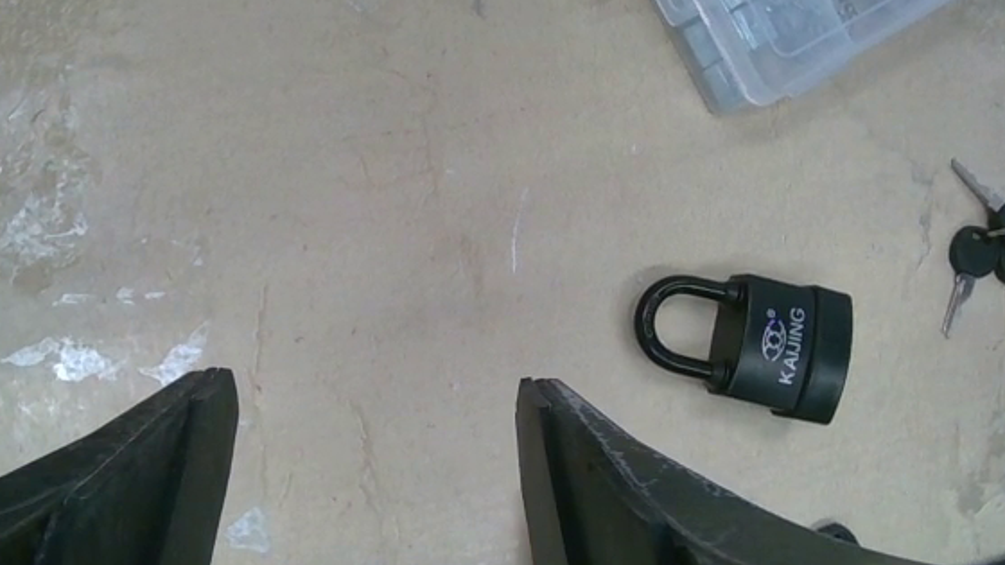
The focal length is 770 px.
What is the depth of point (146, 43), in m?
0.30
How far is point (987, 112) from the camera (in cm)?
37.3
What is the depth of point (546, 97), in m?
0.33
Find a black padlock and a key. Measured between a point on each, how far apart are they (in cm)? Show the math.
Black padlock: at (781, 339), depth ≈ 31.3 cm
Key: at (971, 248), depth ≈ 36.1 cm
Difference across the image ≈ 12.0 cm
Depth difference = 36.1 - 31.3 = 4.8 cm
Distance = √(difference across the image² + depth difference²) = √(12.0² + 4.8²) = 12.9 cm
